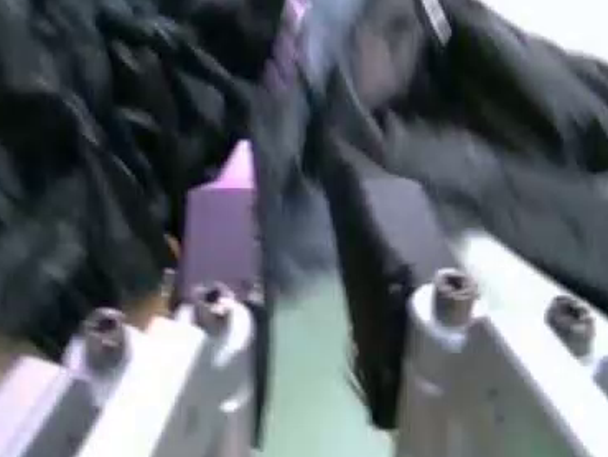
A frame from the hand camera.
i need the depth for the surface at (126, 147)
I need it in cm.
79.1 cm
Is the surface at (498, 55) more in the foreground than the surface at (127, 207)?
Yes
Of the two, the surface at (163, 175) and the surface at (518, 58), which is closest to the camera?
The surface at (518, 58)
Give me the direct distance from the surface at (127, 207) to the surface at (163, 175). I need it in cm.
8.4 cm
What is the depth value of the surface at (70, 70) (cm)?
79.2 cm
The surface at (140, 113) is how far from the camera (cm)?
78.8 cm
